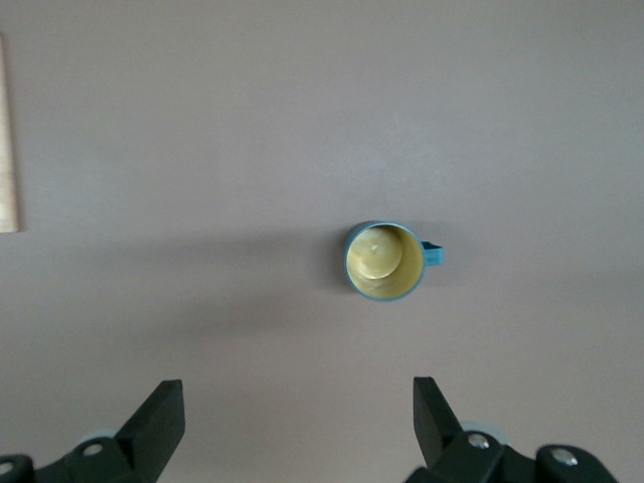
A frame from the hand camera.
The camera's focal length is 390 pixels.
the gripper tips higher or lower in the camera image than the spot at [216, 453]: higher
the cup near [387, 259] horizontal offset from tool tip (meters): right: 0.093
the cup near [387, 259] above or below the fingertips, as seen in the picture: above
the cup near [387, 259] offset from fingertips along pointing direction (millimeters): 328
